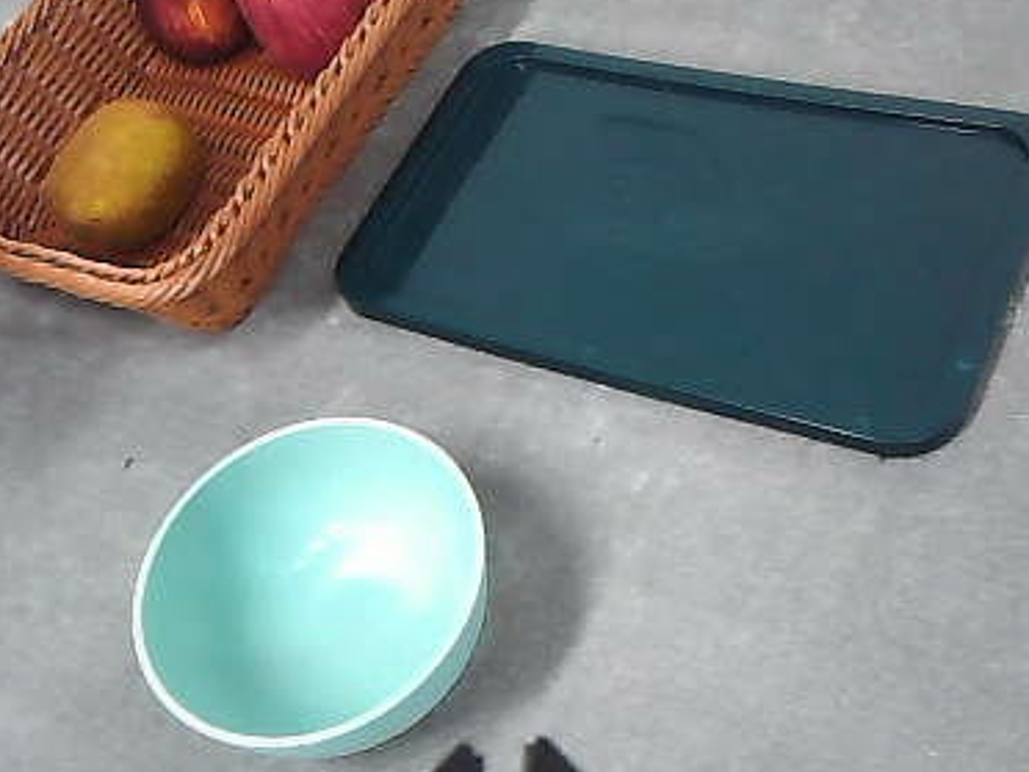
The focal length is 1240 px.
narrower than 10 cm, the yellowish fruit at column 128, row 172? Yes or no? yes
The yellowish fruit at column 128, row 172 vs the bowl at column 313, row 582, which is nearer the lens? the bowl
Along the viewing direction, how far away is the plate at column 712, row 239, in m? approximately 0.504 m
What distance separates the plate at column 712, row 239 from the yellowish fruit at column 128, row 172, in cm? approximately 25.1 cm
